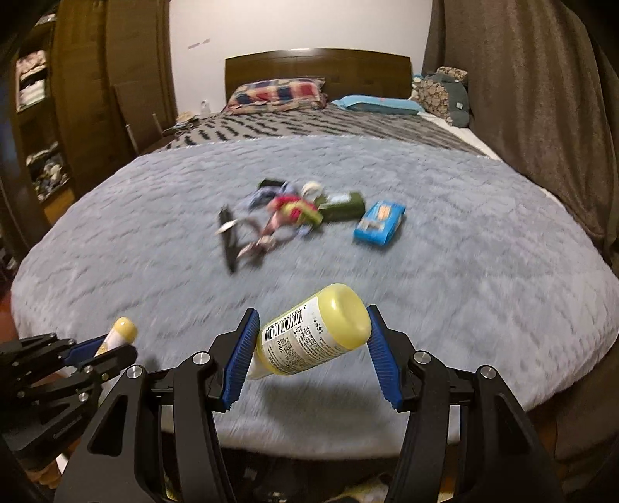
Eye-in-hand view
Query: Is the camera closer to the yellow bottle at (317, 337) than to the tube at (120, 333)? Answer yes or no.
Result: yes
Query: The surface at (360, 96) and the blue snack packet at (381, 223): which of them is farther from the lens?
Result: surface at (360, 96)
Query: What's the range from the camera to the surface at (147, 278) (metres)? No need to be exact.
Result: 0.23
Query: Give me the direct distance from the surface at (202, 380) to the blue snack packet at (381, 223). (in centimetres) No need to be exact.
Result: 24
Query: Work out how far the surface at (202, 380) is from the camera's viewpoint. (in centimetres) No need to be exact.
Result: 6
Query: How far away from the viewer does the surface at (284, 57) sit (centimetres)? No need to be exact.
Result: 134
